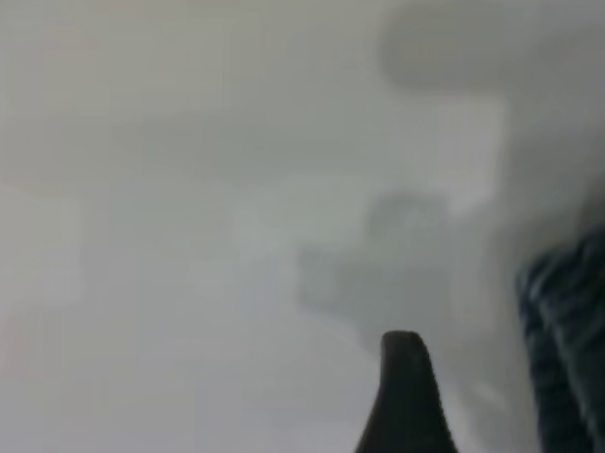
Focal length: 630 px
Does the waistband @ 584,344 lie beyond 9 cm of the camera?
Yes
Give the range difference of the surface at 26,366 relative to the surface at 282,205.
About 3.9 cm
How far does the camera sit from the surface at 275,22?
About 20.2 cm
Depth to the surface at 230,184, please.
About 21.5 cm
